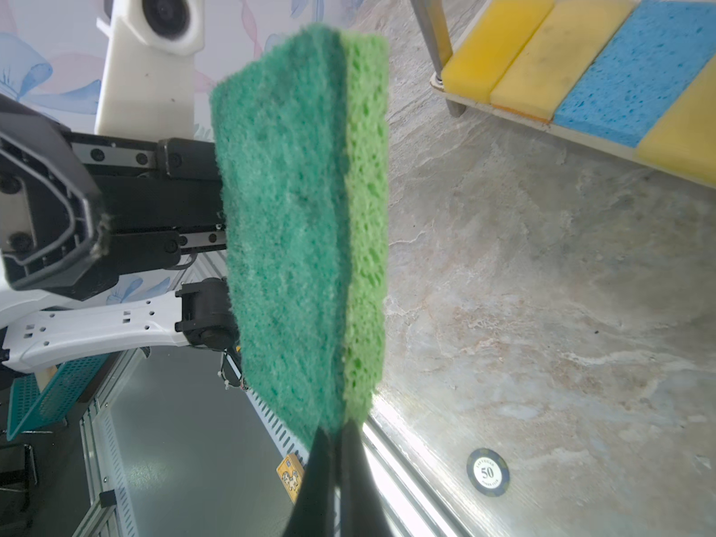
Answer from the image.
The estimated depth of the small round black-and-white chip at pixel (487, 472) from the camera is 32.0 cm.
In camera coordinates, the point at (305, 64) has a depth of 6.7 cm.
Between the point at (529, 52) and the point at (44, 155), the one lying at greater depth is the point at (529, 52).
